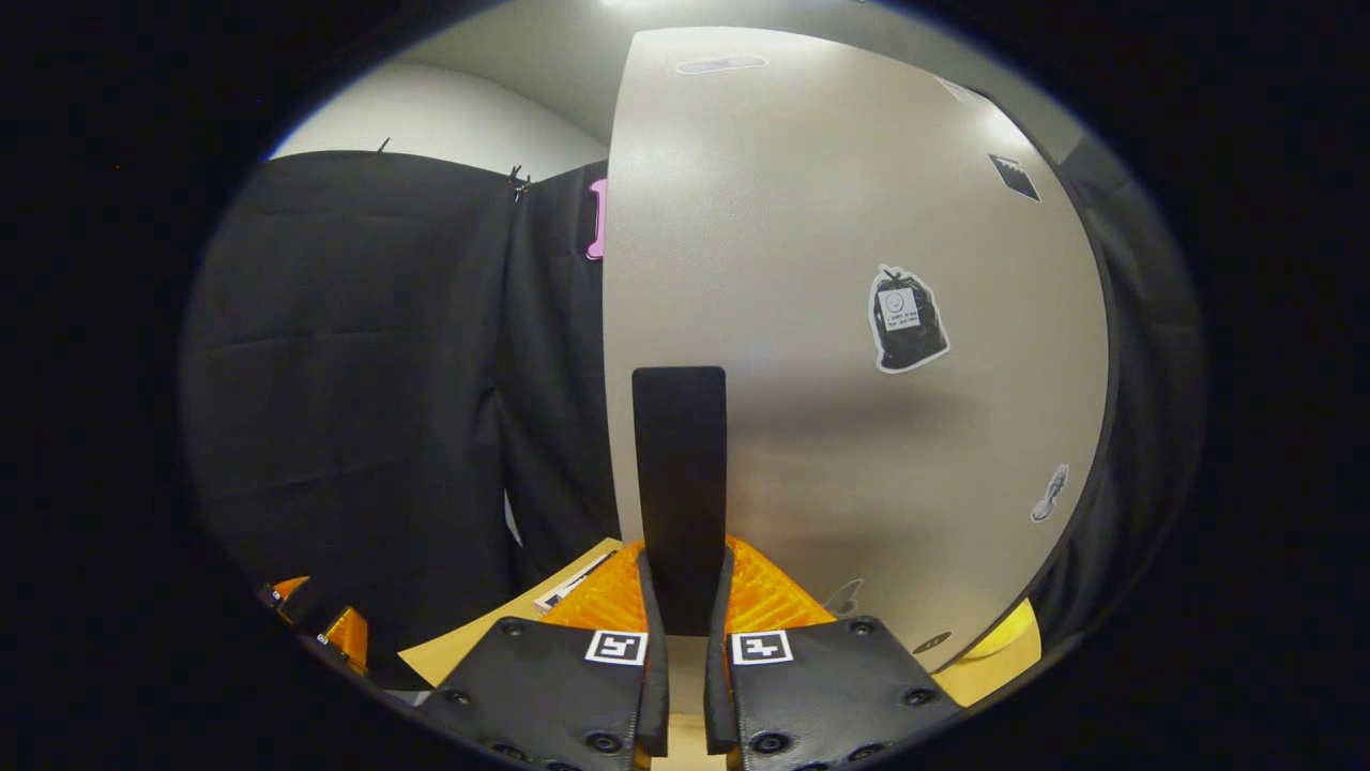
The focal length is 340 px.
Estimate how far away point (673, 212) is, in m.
0.15
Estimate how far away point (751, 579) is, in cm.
9.4
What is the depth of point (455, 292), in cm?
97.7
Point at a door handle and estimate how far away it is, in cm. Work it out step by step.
Pixel: (679, 482)
Edge pixels: (641, 502), (726, 500)
Apparent size = √((726 − 641)² + (502 − 500)²) = 85 px
Real size ≈ 2.9 cm
Depth = focal length × real size ÷ apparent size = 340 × 2.9 ÷ 85 = 11.6 cm
